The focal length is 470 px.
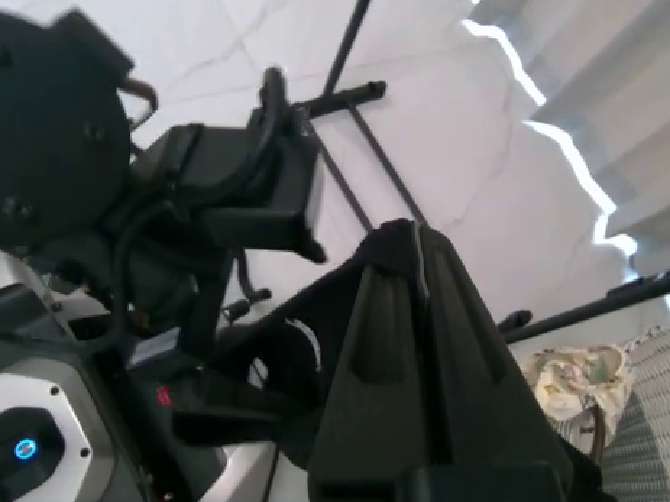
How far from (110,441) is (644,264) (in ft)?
4.646

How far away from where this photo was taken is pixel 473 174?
1.292 meters

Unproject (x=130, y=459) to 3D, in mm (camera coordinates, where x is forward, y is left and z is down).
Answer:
(438, 185, 190)

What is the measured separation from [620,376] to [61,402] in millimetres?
601

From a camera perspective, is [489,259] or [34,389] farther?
[489,259]

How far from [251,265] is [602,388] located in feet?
2.315

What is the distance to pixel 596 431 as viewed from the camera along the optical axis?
561 millimetres

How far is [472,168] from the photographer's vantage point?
1297 millimetres

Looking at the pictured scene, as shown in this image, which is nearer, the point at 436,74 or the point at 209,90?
the point at 209,90

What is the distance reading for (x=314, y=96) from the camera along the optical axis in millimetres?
1226

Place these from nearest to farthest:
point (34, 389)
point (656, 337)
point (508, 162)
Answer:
1. point (34, 389)
2. point (656, 337)
3. point (508, 162)

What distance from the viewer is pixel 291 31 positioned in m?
1.279

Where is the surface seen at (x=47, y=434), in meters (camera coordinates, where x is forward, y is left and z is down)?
(0.424, 0.251, 0.161)

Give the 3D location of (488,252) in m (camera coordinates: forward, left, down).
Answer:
(1.213, -0.405, 0.003)

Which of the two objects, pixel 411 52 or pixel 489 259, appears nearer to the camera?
pixel 489 259

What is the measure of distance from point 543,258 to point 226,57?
98.7 centimetres

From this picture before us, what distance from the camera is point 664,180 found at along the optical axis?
1240 mm

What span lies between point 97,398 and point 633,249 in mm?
1439

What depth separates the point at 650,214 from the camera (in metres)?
1.239

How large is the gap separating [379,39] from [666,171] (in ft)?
2.929

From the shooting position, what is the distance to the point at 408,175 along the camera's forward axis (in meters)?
1.227

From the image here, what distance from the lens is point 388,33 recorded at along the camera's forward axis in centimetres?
138.4

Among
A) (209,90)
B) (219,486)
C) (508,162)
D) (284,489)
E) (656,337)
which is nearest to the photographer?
(219,486)
